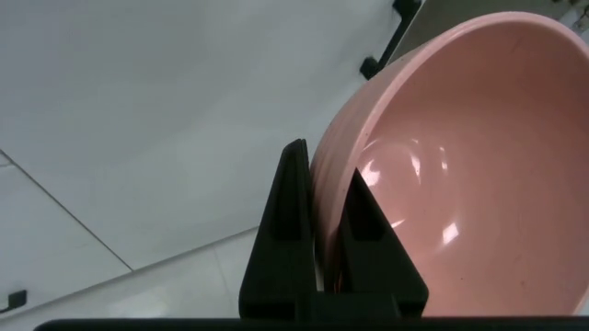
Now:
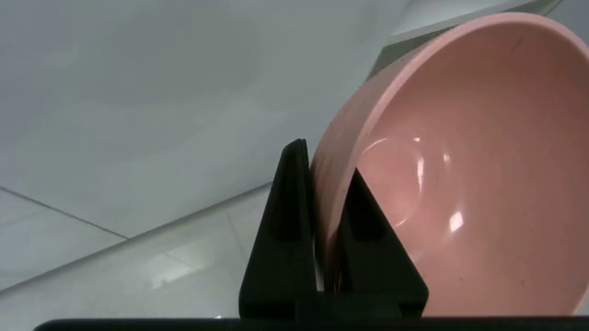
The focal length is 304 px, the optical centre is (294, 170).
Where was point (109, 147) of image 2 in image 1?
[155, 201]
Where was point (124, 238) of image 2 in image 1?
[129, 269]
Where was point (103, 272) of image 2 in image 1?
[99, 302]
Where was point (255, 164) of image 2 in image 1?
[243, 212]
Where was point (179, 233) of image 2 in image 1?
[170, 269]
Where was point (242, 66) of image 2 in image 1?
[249, 154]
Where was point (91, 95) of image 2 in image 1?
[161, 172]
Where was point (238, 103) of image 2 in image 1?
[242, 173]
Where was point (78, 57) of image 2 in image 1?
[165, 154]
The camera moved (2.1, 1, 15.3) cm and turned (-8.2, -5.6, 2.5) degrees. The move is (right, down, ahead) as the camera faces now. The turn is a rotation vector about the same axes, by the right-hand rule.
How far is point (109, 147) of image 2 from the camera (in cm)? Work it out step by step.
Match in image 1: (155, 201)
Lens distortion: small
Corrected for the turn = (155, 201) rotated by (8.2, 5.6, -2.5) degrees = (191, 162)
Disparity in x = 191 − 109 = 82 px
Pixels from centre = 191 − 294 = -103 px
Depth = (focal length × move right − pixels from centre × move ahead) / disparity = (304 × 2.1 − (-103) × 15.3) / 82 = (638.4 − (-1575.9)) / 82 = 2214.3 / 82 = 27.0 cm
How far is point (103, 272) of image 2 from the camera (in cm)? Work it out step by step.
Match in image 1: (99, 302)
Lens distortion: small
Corrected for the turn = (99, 302) rotated by (8.2, 5.6, -2.5) degrees = (151, 254)
Disparity in x = 151 − 103 = 48 px
Pixels from centre = 151 − 294 = -143 px
Depth = (focal length × move right − pixels from centre × move ahead) / disparity = (304 × 2.1 − (-143) × 15.3) / 48 = (638.4 − (-2187.9)) / 48 = 2826.3 / 48 = 58.9 cm
